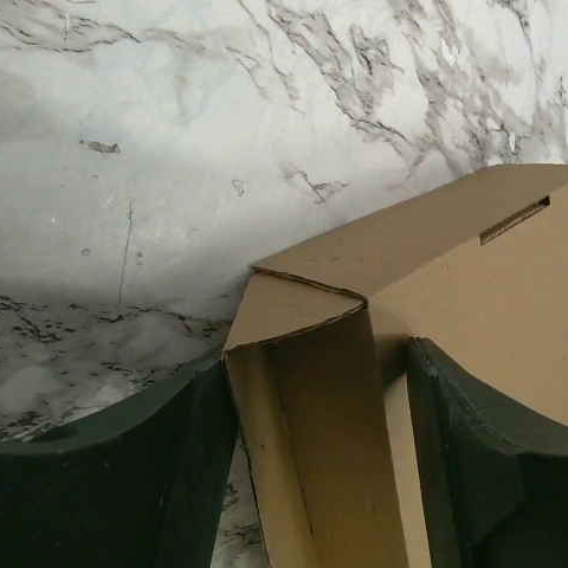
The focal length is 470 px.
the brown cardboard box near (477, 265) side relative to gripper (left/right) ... right
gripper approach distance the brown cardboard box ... 34 millimetres
